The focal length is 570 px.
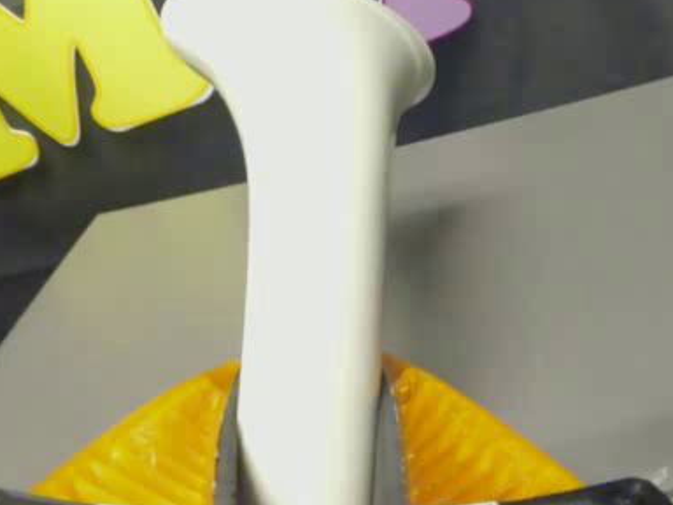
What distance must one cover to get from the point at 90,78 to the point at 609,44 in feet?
2.046

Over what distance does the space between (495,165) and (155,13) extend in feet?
1.412

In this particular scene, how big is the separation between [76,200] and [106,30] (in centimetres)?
25.0

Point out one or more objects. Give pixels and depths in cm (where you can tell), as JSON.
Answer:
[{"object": "grey table", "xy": [614, 270], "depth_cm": 21.5}, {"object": "white garment steamer", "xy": [312, 200]}]

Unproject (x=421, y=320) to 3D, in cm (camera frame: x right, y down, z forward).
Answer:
(3.5, 3.3, 23.2)

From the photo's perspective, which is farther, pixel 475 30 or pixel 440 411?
pixel 475 30

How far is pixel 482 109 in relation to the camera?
654mm

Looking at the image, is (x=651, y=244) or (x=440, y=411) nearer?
(x=440, y=411)

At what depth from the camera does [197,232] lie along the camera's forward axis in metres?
0.353

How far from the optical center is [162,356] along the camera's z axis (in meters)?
0.255

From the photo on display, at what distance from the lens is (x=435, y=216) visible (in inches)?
11.54

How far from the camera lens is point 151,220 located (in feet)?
1.274

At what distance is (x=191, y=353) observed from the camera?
9.93 inches

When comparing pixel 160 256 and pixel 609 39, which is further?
pixel 609 39

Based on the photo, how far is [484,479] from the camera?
9.3cm

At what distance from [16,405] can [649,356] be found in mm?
279

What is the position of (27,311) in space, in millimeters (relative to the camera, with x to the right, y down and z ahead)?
(-195, 53, 324)

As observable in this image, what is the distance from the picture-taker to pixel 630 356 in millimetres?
177
